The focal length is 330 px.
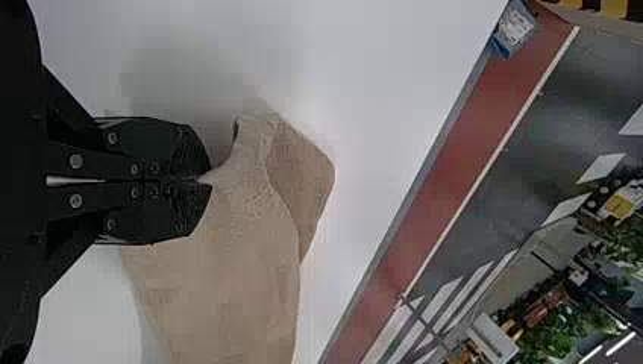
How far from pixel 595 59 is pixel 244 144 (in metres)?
3.652

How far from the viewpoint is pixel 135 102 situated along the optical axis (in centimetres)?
24.5

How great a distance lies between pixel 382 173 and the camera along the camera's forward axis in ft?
1.589

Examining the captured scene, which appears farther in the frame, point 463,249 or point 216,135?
point 463,249

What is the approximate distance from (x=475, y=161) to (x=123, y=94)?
2790 millimetres

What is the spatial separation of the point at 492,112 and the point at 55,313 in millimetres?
2582

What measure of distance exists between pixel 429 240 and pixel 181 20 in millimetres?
3153

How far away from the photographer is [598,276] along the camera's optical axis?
342.56 inches

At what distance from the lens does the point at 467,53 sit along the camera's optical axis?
17.03 inches

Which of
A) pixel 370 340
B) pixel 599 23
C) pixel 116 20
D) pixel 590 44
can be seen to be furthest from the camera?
pixel 370 340

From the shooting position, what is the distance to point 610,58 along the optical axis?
118.39 inches

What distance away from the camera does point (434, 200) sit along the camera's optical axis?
8.674 feet

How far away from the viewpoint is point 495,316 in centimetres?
837.9

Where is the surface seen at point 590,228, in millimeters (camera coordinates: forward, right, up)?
(6837, 5658, -1003)

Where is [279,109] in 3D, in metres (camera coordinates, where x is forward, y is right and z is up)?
(0.321, -0.041, 0.069)

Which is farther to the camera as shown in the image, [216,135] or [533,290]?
[533,290]

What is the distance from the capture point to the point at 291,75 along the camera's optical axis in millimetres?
306

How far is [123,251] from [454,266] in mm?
4341

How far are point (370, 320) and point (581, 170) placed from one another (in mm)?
4163

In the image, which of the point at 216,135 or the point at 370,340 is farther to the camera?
the point at 370,340

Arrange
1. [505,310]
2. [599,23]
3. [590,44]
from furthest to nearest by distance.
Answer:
[505,310]
[590,44]
[599,23]

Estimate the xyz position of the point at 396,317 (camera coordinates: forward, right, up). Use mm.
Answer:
(4006, 916, -1680)

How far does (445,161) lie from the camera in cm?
235.4
